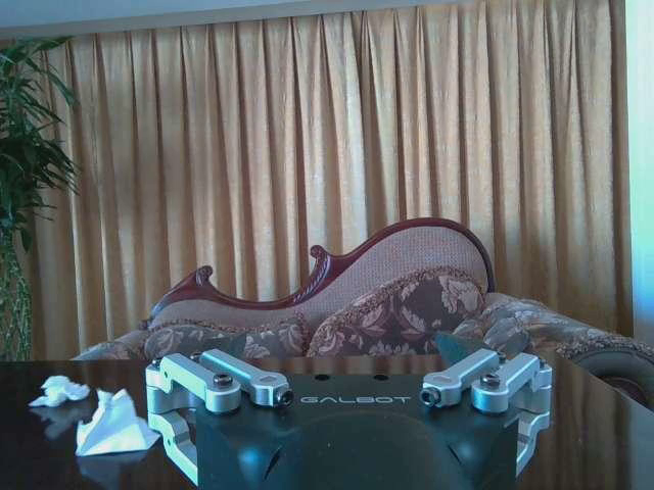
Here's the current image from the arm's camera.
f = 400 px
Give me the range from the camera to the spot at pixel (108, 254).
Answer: 2.55 meters
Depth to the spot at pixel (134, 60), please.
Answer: 2.49 meters
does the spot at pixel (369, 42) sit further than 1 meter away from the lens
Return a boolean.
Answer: True
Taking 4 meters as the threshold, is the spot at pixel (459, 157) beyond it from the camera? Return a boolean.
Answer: False
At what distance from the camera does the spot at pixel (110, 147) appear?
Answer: 2.53 meters
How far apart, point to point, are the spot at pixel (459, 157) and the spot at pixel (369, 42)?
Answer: 0.88 meters
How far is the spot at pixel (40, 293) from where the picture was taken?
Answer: 2.59 meters
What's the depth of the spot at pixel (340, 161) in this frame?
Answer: 2.42 meters
